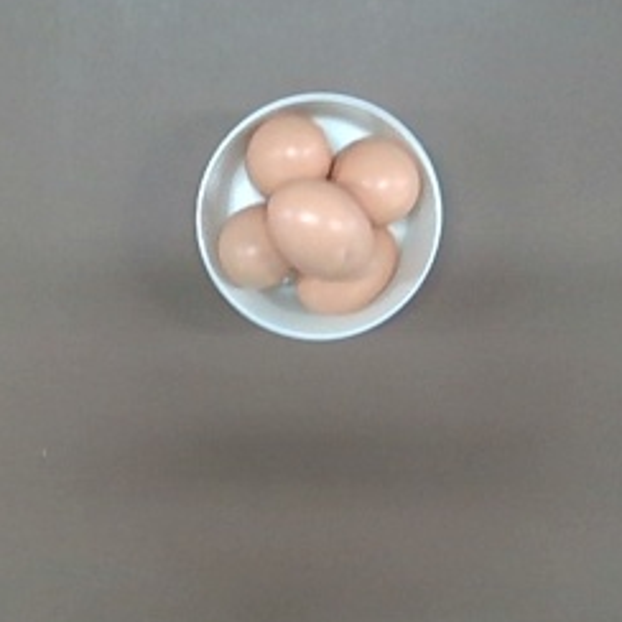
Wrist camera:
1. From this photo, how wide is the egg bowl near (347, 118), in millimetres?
119 mm
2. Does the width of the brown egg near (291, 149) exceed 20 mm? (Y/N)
Y
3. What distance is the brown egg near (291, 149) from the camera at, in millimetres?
465 mm
